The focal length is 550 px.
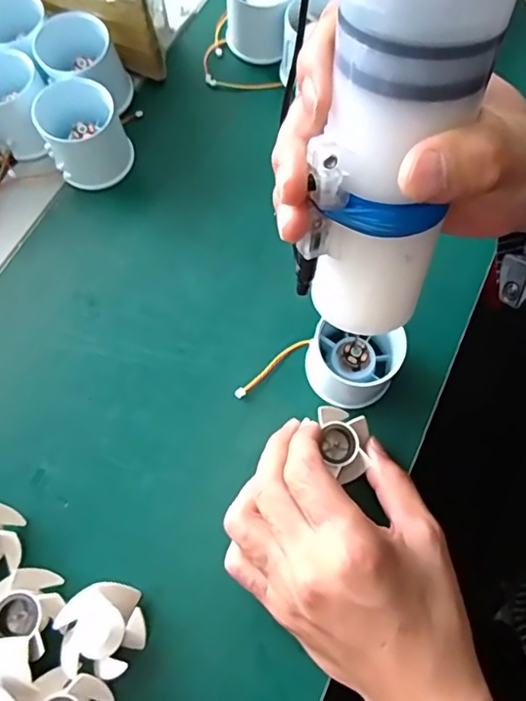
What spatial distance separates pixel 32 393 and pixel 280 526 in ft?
0.592

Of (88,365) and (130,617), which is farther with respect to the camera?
(88,365)

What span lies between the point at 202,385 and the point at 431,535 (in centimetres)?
15.9

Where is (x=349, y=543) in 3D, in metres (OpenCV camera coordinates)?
(0.040, 0.087, 0.252)

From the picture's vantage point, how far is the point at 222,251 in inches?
14.64

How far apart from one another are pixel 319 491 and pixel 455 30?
20.0 centimetres

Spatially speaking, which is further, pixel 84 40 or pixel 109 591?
pixel 84 40

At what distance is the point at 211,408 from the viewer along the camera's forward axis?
0.345m

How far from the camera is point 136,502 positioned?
0.332 metres

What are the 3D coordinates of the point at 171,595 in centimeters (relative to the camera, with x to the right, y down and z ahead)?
(-4.9, 13.4, 31.4)

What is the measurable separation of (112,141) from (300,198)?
9.60 inches

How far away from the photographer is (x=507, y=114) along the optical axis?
0.199 m

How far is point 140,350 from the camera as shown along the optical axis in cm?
35.6

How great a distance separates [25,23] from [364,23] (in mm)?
348

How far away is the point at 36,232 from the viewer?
38.9cm

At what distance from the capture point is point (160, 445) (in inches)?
13.41

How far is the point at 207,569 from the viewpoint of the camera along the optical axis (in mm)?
317

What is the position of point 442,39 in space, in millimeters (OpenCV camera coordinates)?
(52, -90, 150)

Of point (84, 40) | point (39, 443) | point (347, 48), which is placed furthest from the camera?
point (84, 40)

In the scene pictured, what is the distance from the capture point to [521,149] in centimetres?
18.4

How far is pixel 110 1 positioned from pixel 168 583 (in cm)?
37.3

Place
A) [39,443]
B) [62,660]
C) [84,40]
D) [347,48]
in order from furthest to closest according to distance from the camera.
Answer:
[84,40]
[39,443]
[62,660]
[347,48]
